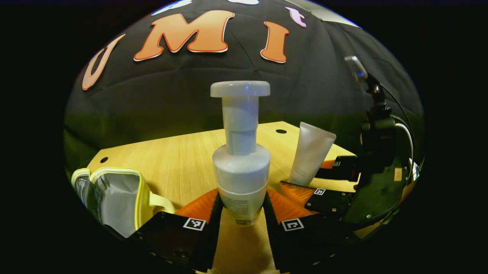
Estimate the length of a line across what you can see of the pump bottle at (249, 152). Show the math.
Physical size ≈ 4.4 cm
Opposite edges: (213, 153), (269, 152)
Size in the image = √((269 − 213)² + (153 − 152)²) = 56 px
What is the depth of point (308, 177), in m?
0.188
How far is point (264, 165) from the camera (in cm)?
8.5
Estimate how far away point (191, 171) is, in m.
0.318
